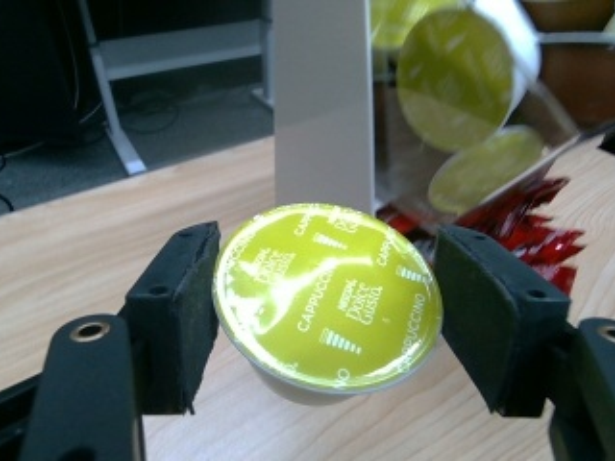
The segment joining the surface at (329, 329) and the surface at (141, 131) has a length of 1.94 m.
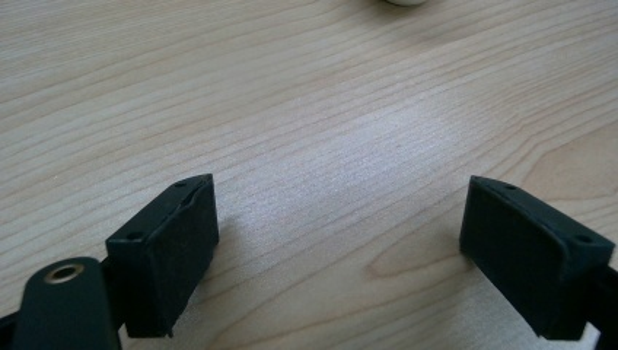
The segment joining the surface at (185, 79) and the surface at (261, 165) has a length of 0.05 m.
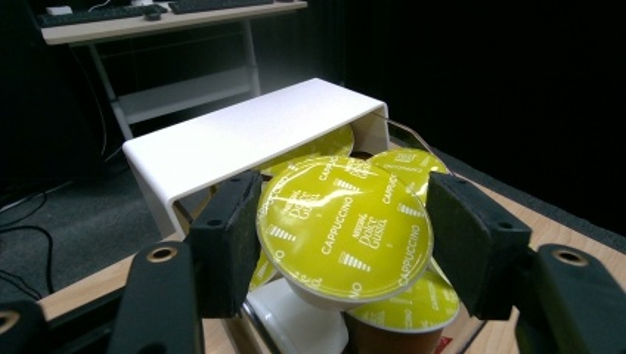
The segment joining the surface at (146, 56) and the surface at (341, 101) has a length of 1.78 m.
